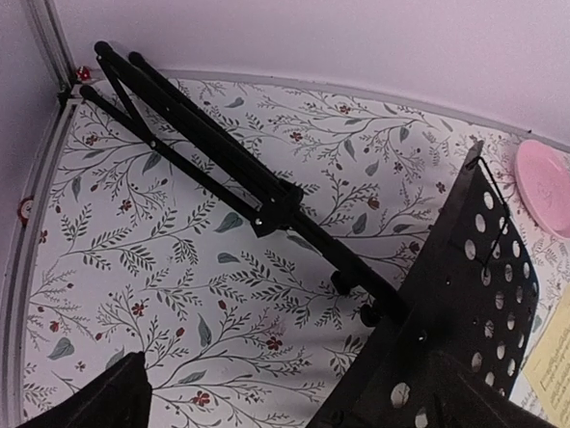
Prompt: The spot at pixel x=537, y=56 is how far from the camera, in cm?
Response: The spot at pixel x=537, y=56 sits about 38.4 centimeters away.

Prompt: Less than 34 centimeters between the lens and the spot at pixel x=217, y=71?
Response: No.

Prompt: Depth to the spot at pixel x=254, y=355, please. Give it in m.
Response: Roughly 0.300 meters from the viewpoint.

